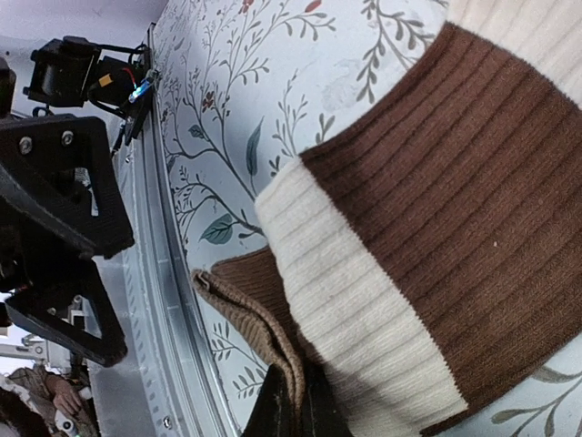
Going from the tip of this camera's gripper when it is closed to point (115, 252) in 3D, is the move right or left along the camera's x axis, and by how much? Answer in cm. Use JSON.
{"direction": "left", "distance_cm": 6.1}

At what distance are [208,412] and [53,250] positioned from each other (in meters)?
0.13

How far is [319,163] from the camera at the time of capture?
87 mm

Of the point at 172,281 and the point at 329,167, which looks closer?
the point at 329,167

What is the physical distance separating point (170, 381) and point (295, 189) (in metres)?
0.17

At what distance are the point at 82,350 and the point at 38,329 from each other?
0.03m

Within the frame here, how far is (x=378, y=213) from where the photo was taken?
0.250 ft

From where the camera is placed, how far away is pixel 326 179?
0.279 ft

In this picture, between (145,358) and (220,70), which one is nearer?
(220,70)

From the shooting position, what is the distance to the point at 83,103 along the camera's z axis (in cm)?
31.5

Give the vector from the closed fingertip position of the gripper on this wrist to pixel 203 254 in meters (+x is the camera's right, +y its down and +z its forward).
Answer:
(-0.050, -0.032, 0.070)

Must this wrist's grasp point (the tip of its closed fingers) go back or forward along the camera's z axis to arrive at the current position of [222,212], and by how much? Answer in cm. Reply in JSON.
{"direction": "forward", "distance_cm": 6.2}

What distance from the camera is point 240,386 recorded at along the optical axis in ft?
0.41

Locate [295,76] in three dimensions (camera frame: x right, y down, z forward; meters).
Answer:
(0.001, -0.063, 0.129)

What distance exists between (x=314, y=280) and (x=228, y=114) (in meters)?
0.12

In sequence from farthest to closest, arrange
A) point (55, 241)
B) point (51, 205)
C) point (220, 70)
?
1. point (220, 70)
2. point (55, 241)
3. point (51, 205)

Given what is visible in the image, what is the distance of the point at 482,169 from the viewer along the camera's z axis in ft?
0.20

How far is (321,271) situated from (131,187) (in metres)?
0.28

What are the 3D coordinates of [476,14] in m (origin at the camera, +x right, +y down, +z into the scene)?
(0.054, -0.060, 0.067)

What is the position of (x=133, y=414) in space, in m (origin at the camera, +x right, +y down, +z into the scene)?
(-0.161, 0.200, 0.240)

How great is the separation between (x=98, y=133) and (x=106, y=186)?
0.03 meters

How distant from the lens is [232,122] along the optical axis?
16.2 cm

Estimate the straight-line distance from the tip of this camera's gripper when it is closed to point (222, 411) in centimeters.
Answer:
7.1

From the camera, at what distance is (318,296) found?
0.261 ft

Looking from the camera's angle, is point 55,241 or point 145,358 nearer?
point 55,241

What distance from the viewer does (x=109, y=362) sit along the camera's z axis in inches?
4.73

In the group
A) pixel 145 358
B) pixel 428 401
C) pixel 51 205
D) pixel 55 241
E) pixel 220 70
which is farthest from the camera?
pixel 145 358
